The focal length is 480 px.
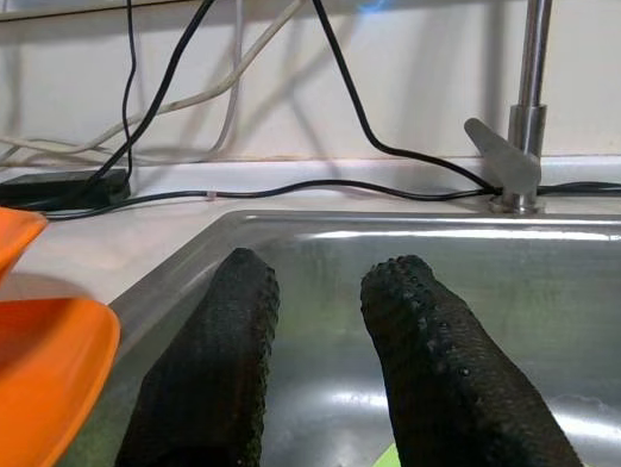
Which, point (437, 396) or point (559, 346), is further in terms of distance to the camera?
point (559, 346)

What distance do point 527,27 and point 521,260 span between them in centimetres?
18.0

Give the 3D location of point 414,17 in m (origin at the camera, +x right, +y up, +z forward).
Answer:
(0.095, 0.199, 0.440)

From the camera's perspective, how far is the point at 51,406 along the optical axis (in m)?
0.168

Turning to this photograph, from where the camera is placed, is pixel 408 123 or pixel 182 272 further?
pixel 408 123

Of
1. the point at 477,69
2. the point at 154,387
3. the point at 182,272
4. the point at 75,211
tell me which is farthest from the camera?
the point at 75,211

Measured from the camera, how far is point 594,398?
15.76 inches

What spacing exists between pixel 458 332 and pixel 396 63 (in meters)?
0.428

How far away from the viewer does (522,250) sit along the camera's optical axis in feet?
1.257

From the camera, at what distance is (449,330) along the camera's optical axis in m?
0.073

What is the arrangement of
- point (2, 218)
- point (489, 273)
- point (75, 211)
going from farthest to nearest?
1. point (75, 211)
2. point (489, 273)
3. point (2, 218)

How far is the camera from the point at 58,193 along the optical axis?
1.650 ft

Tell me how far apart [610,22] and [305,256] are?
325 millimetres

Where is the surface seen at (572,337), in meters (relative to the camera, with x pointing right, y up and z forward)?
(0.215, -0.085, 0.393)

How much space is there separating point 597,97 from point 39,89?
1.925 feet

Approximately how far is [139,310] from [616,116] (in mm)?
435

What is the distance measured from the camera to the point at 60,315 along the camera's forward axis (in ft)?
0.712

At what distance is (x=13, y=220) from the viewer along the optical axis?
0.235 meters

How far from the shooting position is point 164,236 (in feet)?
1.374

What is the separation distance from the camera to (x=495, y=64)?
0.440 m

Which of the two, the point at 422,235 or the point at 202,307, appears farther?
the point at 422,235

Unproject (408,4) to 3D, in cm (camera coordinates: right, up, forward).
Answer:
(8.9, 20.9, 43.7)

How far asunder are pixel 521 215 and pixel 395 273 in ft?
1.129
